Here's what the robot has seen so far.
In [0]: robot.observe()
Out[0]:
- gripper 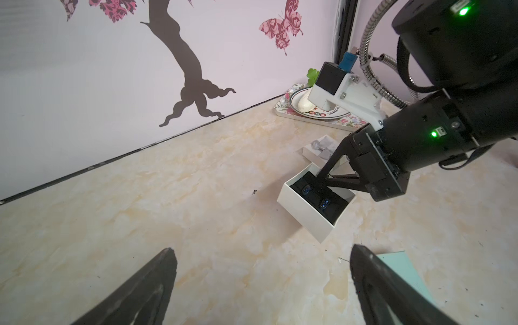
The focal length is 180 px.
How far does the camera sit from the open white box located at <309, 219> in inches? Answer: Around 8.6 inches.
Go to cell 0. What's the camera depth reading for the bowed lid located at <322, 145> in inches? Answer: Around 16.5 inches.
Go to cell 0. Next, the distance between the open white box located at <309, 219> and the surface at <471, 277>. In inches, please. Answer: Around 9.4 inches.
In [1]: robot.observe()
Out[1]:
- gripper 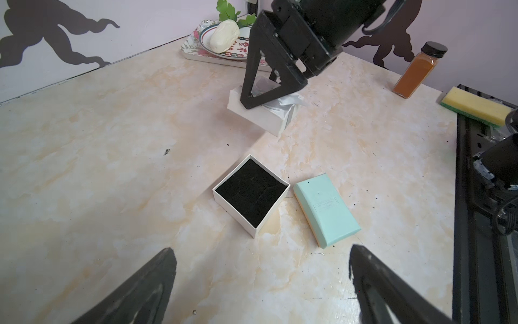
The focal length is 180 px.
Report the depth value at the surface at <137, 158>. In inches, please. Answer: Around 11.0 inches.
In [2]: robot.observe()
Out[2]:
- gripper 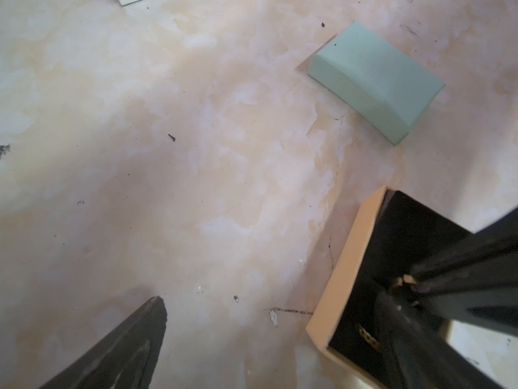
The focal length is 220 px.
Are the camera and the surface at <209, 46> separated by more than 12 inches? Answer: No.
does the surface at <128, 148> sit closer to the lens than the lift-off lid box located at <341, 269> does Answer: No.
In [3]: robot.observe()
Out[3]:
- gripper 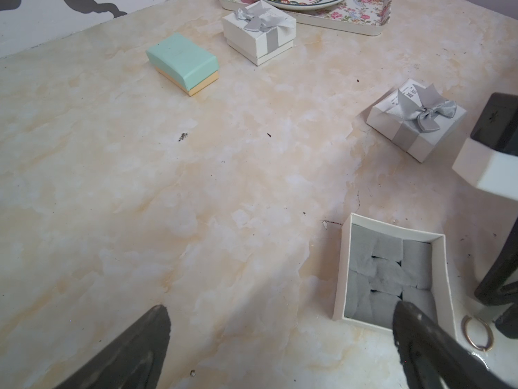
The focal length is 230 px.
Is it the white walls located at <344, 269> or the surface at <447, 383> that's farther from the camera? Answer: The white walls located at <344, 269>.
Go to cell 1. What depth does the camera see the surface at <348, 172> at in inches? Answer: Around 11.9 inches.
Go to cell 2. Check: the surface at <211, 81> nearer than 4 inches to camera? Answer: No.
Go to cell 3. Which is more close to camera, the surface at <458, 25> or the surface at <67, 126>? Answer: The surface at <67, 126>.
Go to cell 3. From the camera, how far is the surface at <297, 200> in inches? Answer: Around 8.9 inches.
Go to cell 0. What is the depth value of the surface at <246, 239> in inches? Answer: Around 11.8 inches.
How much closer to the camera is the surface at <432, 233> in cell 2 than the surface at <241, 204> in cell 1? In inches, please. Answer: 4.9 inches.
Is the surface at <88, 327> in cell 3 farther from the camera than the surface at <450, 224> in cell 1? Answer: No.
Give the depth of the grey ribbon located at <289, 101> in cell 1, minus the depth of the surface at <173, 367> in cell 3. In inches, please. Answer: 1.4 inches.
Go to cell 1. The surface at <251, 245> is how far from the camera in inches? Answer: Around 8.8 inches.
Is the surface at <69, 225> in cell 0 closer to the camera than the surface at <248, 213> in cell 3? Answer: No.
